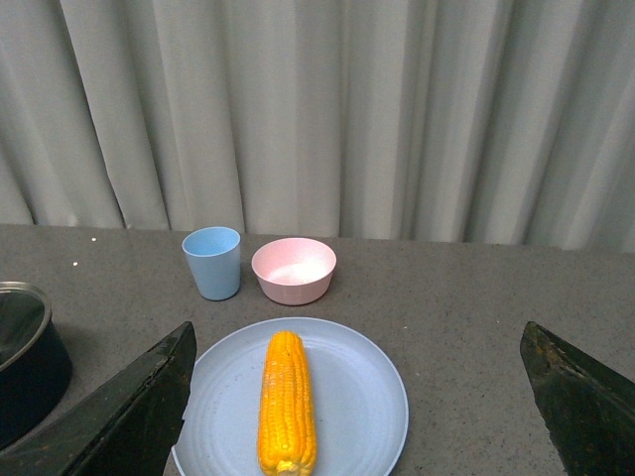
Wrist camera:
Q1. How far off is the surface at (522, 395) from the surface at (609, 312)?
(a) 5.8 cm
(b) 22.2 cm
(c) 3.0 cm
(d) 11.4 cm
A1. (b) 22.2 cm

Q2. Let me check the distance from the surface at (289, 87) to the surface at (300, 185).
(a) 9.4 cm
(b) 15.5 cm
A2. (b) 15.5 cm

Q3. In this picture, how far from the camera is the surface at (522, 395)?
(a) 163.4 cm
(b) 82.4 cm
(c) 41.6 cm
A3. (c) 41.6 cm

Q4. How distant is the surface at (427, 111) from the surface at (253, 342)?
(a) 72.5 cm
(b) 44.3 cm
A4. (b) 44.3 cm

Q5. Camera-to-surface at (427, 111) range?
(a) 34.3 cm
(b) 62.7 cm
A5. (b) 62.7 cm

Q6. Which is nearer to the camera, would you say: the surface at (613, 177) or the surface at (253, 342)?
(a) the surface at (613, 177)
(b) the surface at (253, 342)
A6. (b) the surface at (253, 342)

